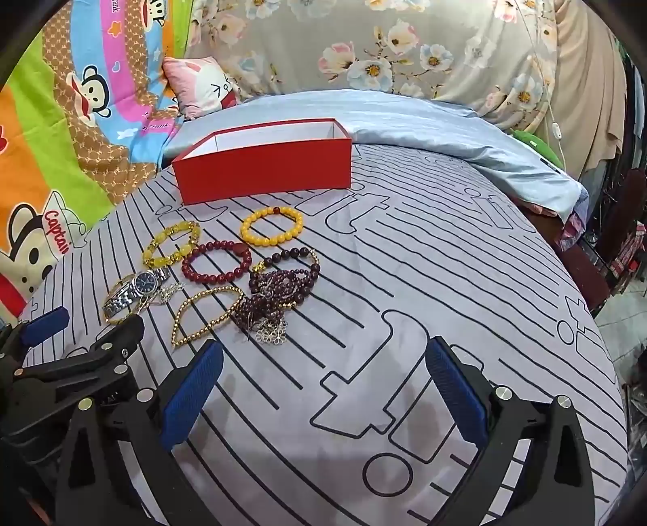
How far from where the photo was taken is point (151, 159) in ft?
1.44

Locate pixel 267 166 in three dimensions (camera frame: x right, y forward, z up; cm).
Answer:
(-6.7, 26.9, 12.4)

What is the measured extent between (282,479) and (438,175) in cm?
41.3

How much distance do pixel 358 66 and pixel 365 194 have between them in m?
1.06

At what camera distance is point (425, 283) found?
18.5cm

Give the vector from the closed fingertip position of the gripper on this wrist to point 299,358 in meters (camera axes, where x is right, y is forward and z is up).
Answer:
(-0.016, 0.015, -0.015)

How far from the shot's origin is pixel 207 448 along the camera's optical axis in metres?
0.10

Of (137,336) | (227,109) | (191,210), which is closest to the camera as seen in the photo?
(137,336)

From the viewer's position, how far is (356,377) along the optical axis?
13.4cm

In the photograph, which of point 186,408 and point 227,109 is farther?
point 227,109

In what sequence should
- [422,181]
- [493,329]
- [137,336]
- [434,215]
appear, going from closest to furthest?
[137,336] < [493,329] < [434,215] < [422,181]

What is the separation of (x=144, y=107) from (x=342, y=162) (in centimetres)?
73.7

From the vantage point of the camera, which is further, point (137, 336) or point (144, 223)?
point (144, 223)

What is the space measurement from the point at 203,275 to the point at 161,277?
4.6cm

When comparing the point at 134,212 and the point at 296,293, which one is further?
the point at 134,212

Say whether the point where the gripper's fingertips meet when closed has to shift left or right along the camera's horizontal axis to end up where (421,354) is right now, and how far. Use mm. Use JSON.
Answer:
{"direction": "right", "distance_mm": 59}

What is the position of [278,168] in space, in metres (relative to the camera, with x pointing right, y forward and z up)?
(-0.054, 0.274, 0.123)

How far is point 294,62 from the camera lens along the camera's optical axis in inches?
34.51

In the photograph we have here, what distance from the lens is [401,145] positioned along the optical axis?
45.4cm

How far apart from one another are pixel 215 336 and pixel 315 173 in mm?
218

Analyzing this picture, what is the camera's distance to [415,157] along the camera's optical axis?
410mm

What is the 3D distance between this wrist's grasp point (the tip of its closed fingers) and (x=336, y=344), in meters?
0.02

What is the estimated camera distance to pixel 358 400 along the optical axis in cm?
12.3

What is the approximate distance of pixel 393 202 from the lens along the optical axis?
0.28m

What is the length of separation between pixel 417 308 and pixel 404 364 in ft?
0.15

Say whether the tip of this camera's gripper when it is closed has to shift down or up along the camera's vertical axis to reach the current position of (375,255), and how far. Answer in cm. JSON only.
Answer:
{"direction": "up", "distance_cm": 5.0}

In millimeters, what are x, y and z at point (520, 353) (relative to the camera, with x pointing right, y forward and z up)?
(140, 132, -58)
